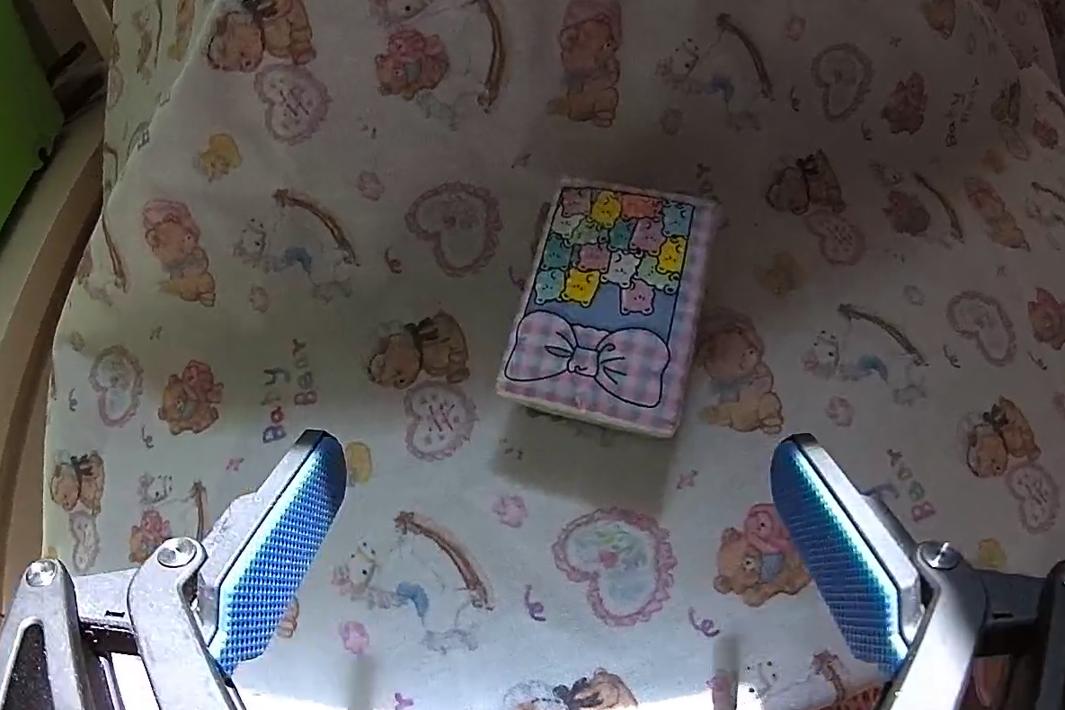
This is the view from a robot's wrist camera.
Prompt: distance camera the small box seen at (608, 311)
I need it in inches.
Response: 6.1

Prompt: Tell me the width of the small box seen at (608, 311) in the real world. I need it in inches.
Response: 2.0

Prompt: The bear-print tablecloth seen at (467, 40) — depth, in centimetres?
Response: 16.1

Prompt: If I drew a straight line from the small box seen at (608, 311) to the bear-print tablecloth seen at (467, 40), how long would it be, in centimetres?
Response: 9.4

